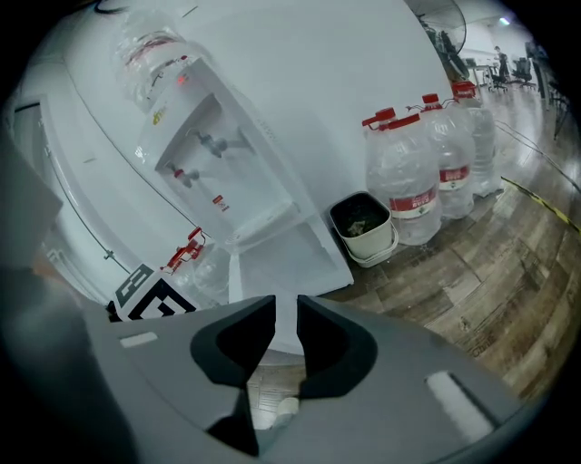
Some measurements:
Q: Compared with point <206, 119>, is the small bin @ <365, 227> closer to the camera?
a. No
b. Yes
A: a. No
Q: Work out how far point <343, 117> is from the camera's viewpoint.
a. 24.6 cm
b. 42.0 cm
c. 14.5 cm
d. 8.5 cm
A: b. 42.0 cm
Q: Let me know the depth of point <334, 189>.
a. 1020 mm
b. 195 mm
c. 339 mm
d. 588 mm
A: d. 588 mm
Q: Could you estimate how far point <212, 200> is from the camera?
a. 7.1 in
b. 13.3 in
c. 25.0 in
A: b. 13.3 in
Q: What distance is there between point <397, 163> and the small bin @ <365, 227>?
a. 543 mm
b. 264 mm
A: b. 264 mm
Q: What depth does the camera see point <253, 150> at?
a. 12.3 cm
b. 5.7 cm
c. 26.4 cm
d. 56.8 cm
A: c. 26.4 cm
